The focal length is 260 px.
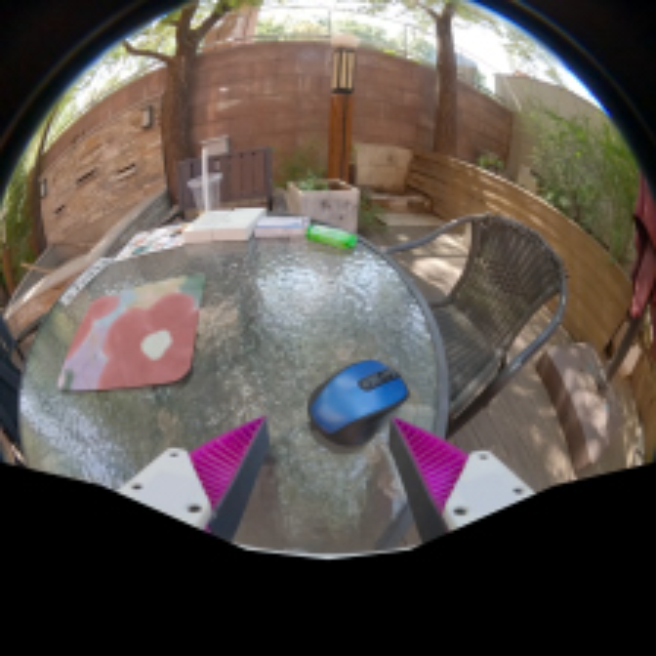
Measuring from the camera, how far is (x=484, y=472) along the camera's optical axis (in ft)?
0.245

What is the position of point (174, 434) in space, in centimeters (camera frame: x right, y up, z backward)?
(-14.1, -9.9, -18.8)

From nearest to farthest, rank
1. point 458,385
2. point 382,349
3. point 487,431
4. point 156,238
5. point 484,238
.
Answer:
point 382,349, point 156,238, point 458,385, point 484,238, point 487,431

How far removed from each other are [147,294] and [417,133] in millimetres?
4042

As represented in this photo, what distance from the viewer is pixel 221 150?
227.1cm

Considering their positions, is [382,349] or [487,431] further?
[487,431]

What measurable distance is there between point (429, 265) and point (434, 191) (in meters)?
1.575

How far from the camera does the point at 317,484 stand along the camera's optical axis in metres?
0.171

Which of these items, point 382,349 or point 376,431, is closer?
point 376,431

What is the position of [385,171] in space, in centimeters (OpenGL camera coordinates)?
(78.1, 214.6, -299.8)

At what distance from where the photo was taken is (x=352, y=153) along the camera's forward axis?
2.743 meters

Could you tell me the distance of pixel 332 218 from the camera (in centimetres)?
167.9

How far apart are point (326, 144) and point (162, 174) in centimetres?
210.0

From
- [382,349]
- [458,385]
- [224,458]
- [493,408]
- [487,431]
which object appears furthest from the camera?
[493,408]

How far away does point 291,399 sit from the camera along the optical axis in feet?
0.747

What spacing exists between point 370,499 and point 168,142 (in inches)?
129.70

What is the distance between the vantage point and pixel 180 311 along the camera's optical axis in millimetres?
304

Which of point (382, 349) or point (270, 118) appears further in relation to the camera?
point (270, 118)

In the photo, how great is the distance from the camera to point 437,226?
8.598ft

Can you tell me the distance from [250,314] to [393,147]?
360.4cm

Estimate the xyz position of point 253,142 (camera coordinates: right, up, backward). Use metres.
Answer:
(-0.925, 2.283, -2.438)

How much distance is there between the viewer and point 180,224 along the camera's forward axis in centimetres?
54.0

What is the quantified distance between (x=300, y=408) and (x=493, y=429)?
1.143 m
